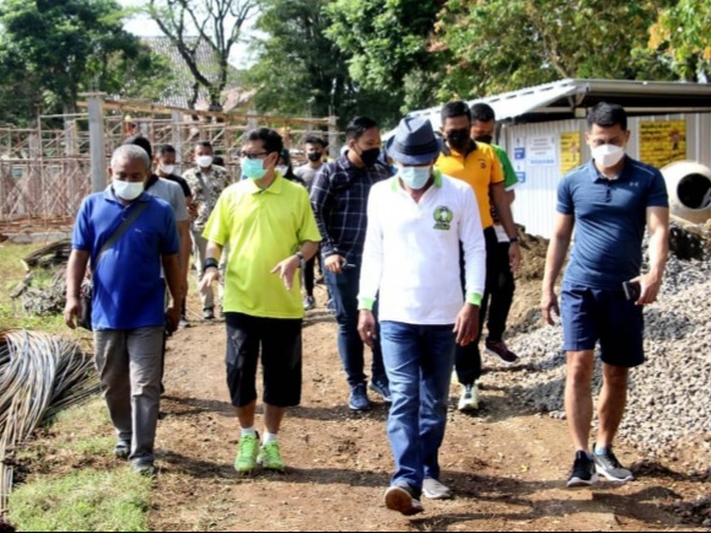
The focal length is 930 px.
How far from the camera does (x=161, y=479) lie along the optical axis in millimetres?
5222

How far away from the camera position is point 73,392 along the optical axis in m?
7.11

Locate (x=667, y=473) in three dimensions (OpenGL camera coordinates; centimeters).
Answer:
(179, -119, -531)

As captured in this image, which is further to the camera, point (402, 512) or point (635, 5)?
point (635, 5)

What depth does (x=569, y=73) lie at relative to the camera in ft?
61.0

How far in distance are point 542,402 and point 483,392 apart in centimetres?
52

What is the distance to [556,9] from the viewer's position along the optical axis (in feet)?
56.6

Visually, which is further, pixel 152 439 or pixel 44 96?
pixel 44 96

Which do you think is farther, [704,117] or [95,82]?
[95,82]

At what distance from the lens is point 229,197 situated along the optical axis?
5368 millimetres

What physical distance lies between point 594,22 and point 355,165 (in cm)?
1203

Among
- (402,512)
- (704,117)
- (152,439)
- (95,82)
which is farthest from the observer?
(95,82)

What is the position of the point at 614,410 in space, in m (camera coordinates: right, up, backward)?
(1.44, -0.80, -5.13)

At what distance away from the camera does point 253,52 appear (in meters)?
38.9

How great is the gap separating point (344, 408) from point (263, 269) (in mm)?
1962

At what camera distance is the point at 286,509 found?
4768mm

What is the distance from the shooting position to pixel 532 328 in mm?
9043

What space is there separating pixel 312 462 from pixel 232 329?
1005 millimetres

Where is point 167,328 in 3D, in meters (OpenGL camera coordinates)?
(-1.15, -0.38, -5.69)

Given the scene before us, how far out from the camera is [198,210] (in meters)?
10.0

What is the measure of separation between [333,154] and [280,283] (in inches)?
940

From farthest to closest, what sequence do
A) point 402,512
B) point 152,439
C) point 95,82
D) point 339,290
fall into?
point 95,82 > point 339,290 > point 152,439 > point 402,512

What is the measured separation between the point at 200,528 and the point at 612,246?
254 centimetres
